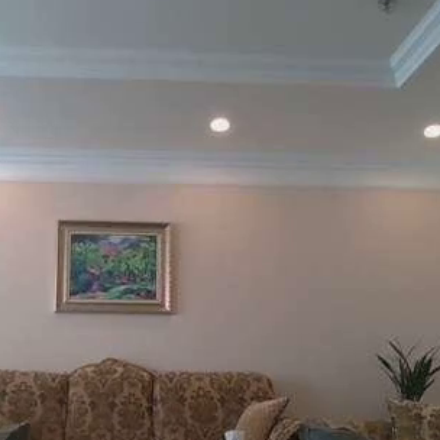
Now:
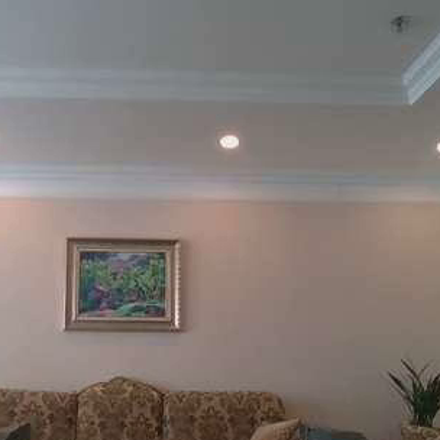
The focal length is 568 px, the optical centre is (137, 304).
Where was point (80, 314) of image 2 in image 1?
[71, 297]
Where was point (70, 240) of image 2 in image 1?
[61, 223]
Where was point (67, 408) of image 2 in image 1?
[58, 388]
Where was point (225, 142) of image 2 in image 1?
[215, 125]
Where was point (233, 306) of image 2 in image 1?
[223, 288]
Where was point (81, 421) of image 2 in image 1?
[72, 401]
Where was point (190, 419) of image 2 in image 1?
[180, 398]
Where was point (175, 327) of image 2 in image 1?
[166, 310]
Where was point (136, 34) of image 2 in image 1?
[128, 11]
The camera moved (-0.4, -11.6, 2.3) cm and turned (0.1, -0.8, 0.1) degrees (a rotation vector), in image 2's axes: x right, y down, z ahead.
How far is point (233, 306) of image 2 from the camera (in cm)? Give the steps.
In image 1: (223, 288)
Lens distortion: small
Corrected for the turn = (223, 288) rotated by (-0.1, 0.8, -0.1) degrees = (231, 289)
Parallax in y = 289 - 306 = -17 px
Pixels from centre = 289 - 304 = -15 px
Depth = (focal length · move down - pixels from centre · move ahead) / parallax = (568 · (-11.6) - (-15) · 2.3) / (-17) = (-6588.8 - (-34.5)) / (-17) = -6554.3 / (-17) = 385.5 cm
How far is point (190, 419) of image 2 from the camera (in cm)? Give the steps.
In image 1: (180, 398)
Lens distortion: small
Corrected for the turn = (180, 398) rotated by (-0.1, 0.8, -0.1) degrees = (188, 399)
Parallax in y = 399 - 419 = -20 px
Pixels from centre = 399 - 304 = 95 px
Depth = (focal length · move down - pixels from centre · move ahead) / parallax = (568 · (-11.6) - 95 · 2.3) / (-20) = (-6588.8 - 218.5) / (-20) = -6807.3 / (-20) = 340.4 cm
